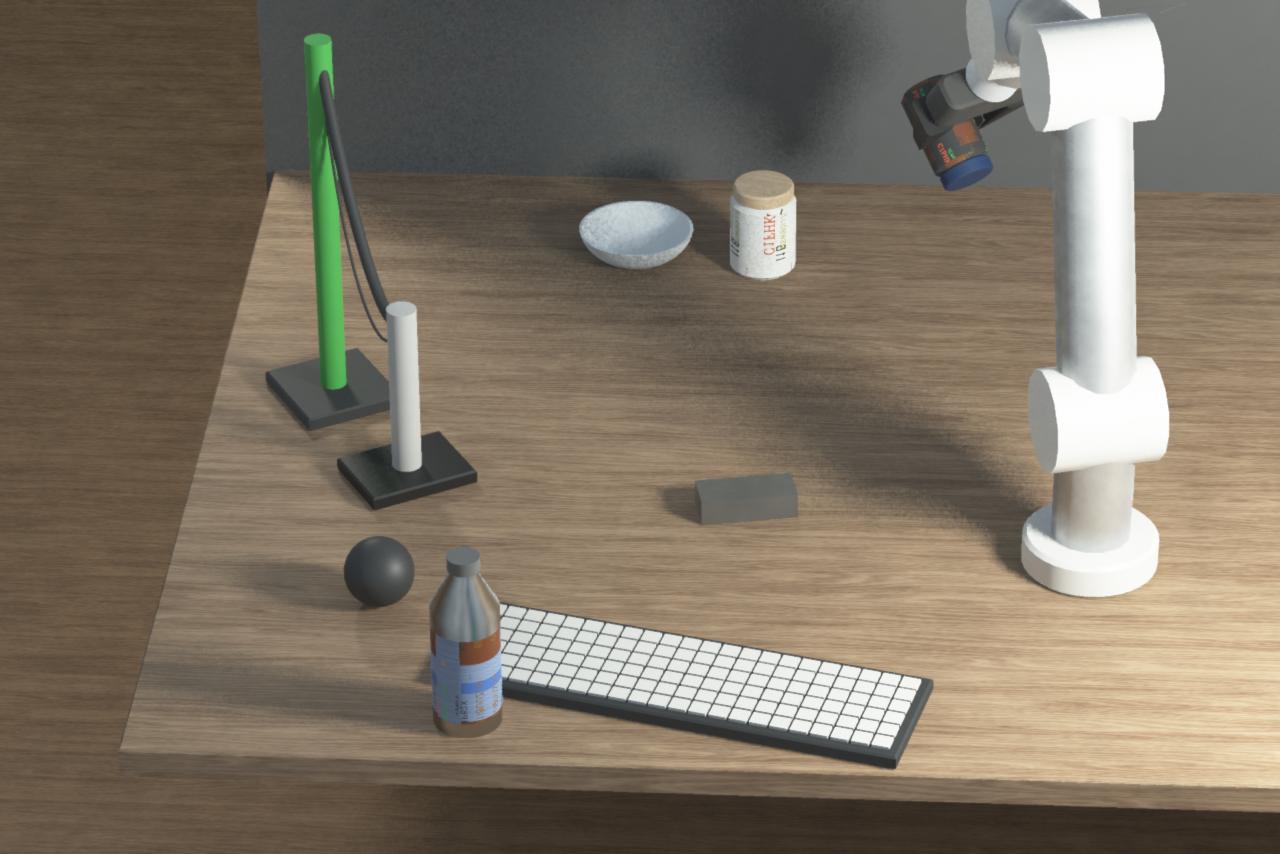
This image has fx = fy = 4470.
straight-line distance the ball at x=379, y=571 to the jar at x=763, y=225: 0.73 metres.
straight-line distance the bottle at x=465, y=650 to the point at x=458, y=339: 0.72 metres.
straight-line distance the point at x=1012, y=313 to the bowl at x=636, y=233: 0.42 metres.
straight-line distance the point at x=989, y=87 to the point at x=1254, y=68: 0.51 metres.
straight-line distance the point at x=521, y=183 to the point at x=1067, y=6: 0.90 metres.
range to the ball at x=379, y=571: 4.16 metres.
